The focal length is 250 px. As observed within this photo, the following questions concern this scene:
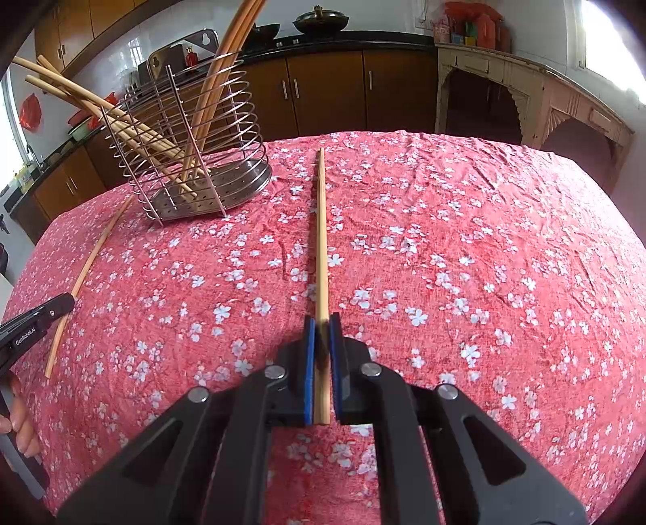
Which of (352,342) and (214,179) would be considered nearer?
(352,342)

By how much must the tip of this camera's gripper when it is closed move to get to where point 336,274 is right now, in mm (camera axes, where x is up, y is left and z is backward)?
(30, -8, -23)

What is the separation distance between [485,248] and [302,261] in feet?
0.44

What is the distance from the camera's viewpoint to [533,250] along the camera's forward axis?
0.480 ft

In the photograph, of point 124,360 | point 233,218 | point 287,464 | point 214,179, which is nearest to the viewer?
point 287,464

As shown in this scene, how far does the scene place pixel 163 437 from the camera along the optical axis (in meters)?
0.05

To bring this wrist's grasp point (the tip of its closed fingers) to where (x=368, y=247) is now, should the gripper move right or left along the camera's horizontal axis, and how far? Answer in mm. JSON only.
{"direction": "right", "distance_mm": 30}

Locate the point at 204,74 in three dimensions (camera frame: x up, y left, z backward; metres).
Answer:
(0.962, 0.596, -0.883)

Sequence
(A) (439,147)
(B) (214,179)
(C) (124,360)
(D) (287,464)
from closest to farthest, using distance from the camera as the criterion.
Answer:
(D) (287,464), (C) (124,360), (B) (214,179), (A) (439,147)

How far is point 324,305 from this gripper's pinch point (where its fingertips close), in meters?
0.01

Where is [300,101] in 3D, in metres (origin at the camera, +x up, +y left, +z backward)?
(0.829, 0.107, -1.079)

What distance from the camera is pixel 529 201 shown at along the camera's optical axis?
0.19 metres

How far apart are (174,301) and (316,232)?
113 mm

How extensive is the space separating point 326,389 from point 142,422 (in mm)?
114

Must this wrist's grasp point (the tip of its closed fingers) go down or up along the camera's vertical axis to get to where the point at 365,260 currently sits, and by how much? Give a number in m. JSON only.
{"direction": "up", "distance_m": 0.038}

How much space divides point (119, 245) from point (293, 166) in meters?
0.21

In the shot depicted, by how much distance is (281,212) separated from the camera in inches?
7.82

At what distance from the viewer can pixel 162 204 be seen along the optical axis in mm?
216

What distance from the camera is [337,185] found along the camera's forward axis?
0.21 meters

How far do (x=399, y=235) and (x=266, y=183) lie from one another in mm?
123

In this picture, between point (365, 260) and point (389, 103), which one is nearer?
point (365, 260)

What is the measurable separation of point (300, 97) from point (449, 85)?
0.78 meters

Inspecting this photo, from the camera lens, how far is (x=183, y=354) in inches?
4.89

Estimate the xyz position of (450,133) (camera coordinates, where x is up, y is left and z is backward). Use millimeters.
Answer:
(652, -644, -995)

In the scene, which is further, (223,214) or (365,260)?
(223,214)

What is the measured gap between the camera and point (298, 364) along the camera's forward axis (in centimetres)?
8.6

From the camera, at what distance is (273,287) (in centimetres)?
14.9
